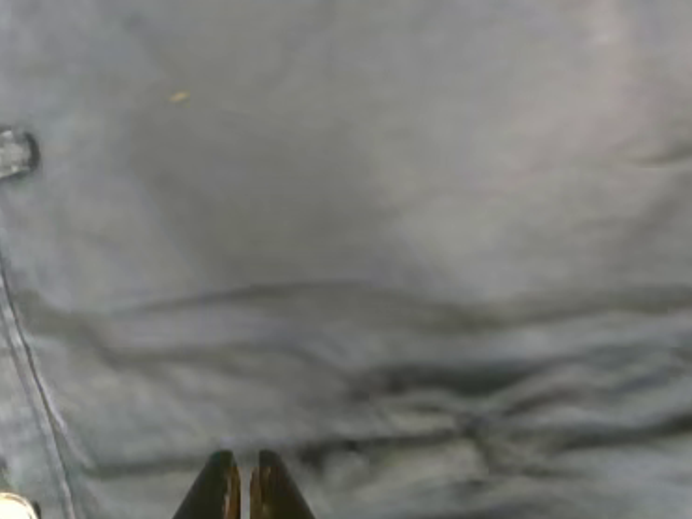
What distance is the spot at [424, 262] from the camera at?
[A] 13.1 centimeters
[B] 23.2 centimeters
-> [B] 23.2 centimeters
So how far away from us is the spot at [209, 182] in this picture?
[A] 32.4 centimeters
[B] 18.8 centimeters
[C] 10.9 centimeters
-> [B] 18.8 centimeters
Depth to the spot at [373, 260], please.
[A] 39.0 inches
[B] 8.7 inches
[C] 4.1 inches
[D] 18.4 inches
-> [B] 8.7 inches
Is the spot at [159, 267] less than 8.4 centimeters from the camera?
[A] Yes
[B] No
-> [B] No
